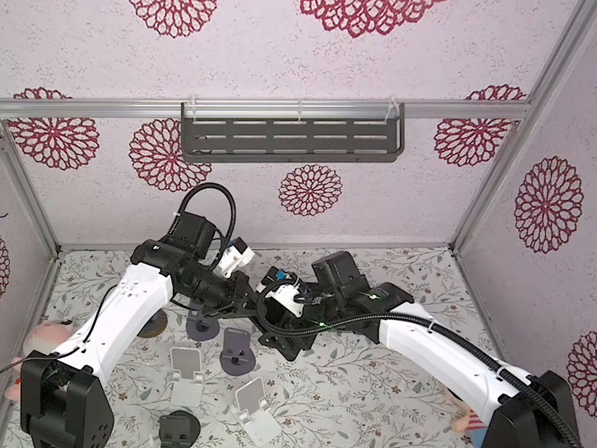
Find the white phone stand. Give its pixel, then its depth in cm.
(256, 414), 89.9 cm
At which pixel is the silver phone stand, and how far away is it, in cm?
(186, 364), 91.4 cm
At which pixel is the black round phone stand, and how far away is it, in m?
(180, 432), 0.846 m
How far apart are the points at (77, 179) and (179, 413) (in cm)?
64.8
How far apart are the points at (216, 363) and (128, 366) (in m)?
0.204
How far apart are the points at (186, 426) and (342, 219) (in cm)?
73.6
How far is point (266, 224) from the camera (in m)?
1.236
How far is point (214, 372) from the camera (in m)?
0.983
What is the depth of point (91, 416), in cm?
48.1
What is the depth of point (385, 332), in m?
0.589
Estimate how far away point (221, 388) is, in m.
0.958
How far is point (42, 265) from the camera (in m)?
1.257
